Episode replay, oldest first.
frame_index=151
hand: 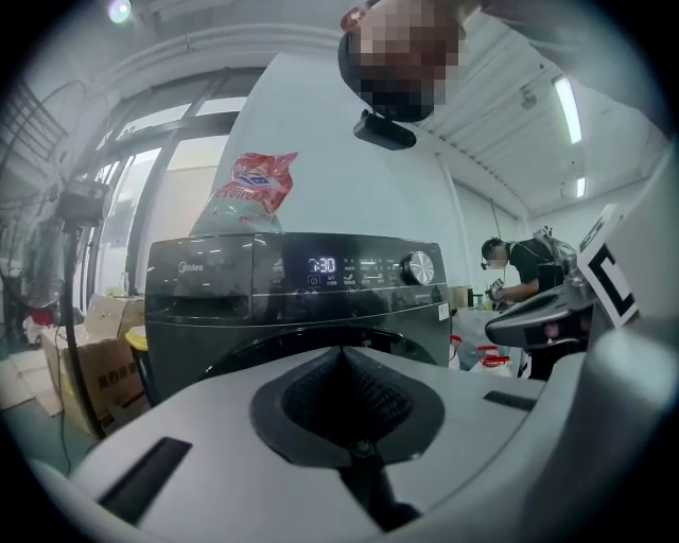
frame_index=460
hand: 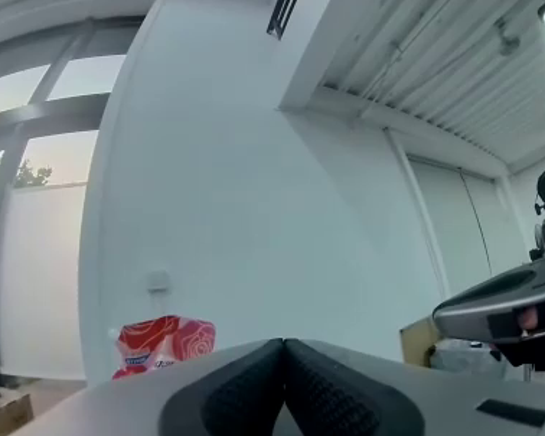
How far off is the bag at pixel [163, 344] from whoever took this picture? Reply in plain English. Around 31.9 centimetres.
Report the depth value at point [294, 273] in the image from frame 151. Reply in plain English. Close to 23.0 centimetres.
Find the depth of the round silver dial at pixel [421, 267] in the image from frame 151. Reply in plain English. 28.2 centimetres from the camera.
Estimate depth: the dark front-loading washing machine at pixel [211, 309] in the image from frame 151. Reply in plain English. Its depth is about 19.1 centimetres.
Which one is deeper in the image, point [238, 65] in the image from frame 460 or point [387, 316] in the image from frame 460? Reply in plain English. Point [238, 65] in the image from frame 460, I'd say.
